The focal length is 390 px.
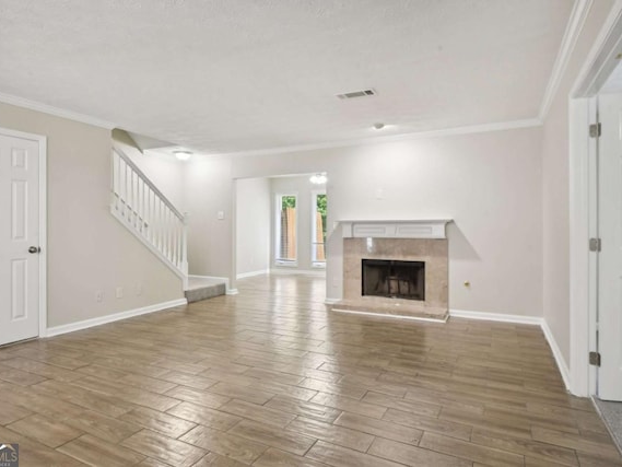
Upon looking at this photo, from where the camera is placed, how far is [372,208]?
6074 mm

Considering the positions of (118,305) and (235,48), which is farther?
(118,305)

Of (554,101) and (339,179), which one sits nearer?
(554,101)

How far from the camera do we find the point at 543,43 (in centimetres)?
297

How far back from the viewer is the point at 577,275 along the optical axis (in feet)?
9.38

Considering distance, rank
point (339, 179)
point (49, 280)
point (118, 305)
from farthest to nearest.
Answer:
point (339, 179)
point (118, 305)
point (49, 280)

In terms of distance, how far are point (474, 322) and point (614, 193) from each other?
2.85 meters

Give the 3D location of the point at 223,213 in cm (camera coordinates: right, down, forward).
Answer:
(-165, -37, 727)

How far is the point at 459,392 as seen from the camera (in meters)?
2.97

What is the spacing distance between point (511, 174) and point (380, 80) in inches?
102

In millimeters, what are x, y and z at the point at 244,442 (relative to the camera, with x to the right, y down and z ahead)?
(-384, 1197, 2221)

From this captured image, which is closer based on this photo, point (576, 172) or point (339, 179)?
point (576, 172)

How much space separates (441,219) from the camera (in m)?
5.51

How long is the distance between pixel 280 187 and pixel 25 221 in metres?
6.97

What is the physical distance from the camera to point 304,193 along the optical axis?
33.8 ft

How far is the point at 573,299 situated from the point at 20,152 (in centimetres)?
534

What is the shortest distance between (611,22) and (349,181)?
14.3ft

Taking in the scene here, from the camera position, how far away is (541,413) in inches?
103

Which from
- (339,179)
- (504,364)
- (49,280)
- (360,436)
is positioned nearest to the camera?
(360,436)

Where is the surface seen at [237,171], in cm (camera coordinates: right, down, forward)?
(-135, -114, 710)

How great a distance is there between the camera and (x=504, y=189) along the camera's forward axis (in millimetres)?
5256

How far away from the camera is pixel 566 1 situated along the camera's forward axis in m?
2.42

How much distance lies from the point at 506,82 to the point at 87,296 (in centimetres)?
530
